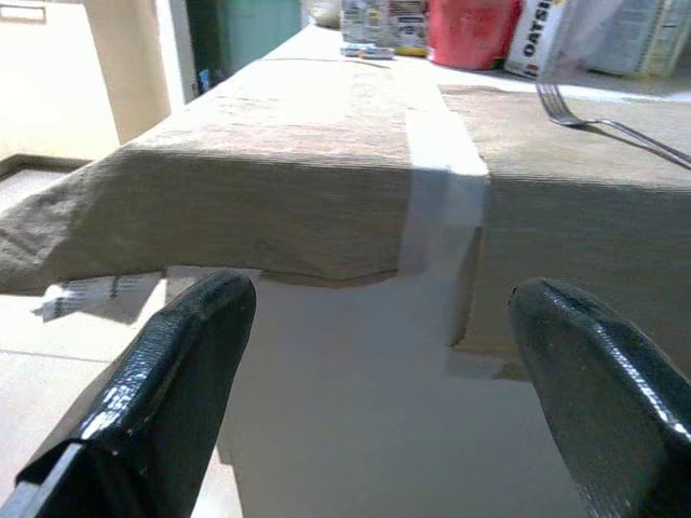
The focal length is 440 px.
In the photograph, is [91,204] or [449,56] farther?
[449,56]

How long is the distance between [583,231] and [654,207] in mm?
41

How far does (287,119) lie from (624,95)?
37.6 centimetres

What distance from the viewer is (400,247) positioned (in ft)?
0.962

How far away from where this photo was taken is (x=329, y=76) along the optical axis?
461mm

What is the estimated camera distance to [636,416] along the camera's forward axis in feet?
0.206

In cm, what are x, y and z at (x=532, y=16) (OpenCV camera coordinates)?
(21.1, -27.9, 49.0)

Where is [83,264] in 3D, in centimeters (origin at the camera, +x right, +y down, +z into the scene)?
(-18.2, 0.3, 29.6)

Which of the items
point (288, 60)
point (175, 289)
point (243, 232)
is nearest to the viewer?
point (243, 232)

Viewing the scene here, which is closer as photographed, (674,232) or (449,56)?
(674,232)

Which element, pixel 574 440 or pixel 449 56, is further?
pixel 449 56

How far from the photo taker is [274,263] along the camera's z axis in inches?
11.68

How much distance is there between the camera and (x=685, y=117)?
38.8cm

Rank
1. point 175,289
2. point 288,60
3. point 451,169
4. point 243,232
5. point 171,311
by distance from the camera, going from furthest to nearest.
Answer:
point 288,60 → point 175,289 → point 243,232 → point 451,169 → point 171,311

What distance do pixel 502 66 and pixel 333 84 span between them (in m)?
0.251

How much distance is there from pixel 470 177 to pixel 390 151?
53 millimetres

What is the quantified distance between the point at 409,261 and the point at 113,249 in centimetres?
20.3

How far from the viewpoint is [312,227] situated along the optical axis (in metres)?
0.280

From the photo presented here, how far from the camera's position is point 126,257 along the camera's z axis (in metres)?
0.296

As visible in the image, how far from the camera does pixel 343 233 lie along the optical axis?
28.1 centimetres

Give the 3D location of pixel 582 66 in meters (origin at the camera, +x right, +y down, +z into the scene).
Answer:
(0.309, -0.256, 0.565)

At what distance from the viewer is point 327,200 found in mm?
269

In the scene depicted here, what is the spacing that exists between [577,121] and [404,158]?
182 millimetres
